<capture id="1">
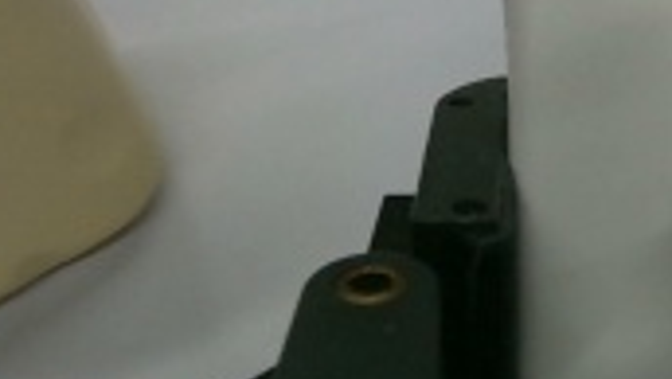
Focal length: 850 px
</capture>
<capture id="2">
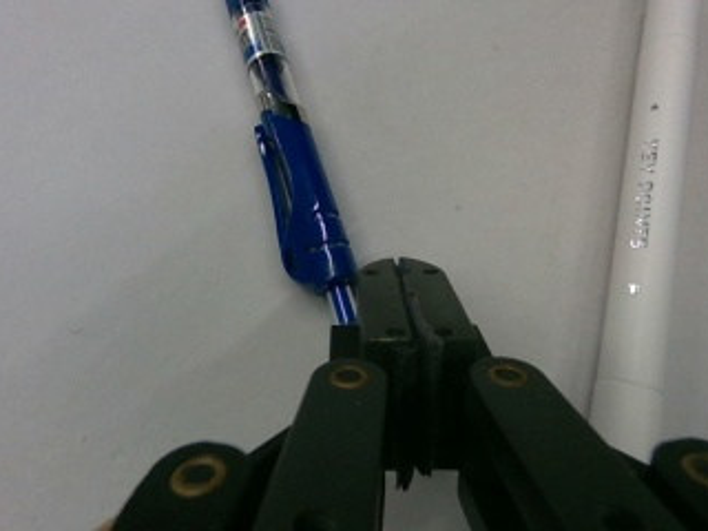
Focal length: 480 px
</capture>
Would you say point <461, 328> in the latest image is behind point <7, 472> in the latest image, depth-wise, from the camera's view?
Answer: No
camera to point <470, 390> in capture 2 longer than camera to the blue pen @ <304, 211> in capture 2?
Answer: No
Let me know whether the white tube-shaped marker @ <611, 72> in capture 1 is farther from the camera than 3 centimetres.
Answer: Yes
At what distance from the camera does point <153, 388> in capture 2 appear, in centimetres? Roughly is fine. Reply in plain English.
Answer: Its depth is about 11 centimetres.
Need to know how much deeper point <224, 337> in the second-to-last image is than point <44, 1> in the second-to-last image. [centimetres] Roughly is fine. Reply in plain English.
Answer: About 3 centimetres.
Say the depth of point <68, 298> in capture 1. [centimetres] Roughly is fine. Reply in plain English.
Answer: About 22 centimetres.
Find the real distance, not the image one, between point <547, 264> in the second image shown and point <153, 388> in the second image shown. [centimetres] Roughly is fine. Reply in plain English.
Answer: Looks like 10 centimetres.
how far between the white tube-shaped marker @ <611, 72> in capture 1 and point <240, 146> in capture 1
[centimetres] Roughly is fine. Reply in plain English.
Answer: It's about 18 centimetres.
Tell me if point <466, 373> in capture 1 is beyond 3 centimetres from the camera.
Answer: Yes
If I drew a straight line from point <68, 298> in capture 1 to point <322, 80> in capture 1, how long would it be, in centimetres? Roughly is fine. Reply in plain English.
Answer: 8 centimetres
